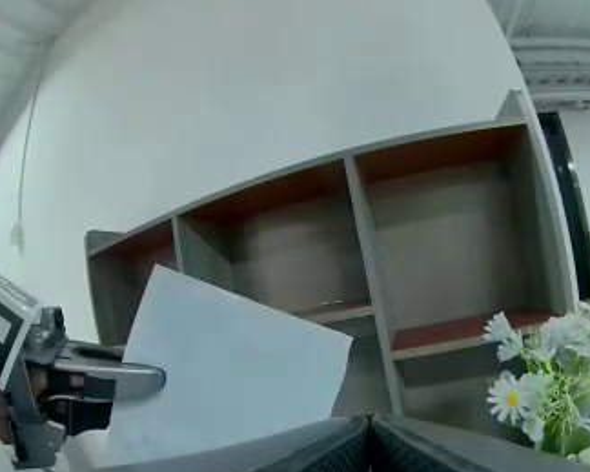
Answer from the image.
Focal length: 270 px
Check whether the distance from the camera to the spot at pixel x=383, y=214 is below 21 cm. Nope
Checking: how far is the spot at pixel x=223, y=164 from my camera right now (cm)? 62.4 cm
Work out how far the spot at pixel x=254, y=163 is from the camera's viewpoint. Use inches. 23.3 in
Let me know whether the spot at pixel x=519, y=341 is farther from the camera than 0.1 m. Yep
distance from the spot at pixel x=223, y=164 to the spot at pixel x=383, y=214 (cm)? 36.7 cm
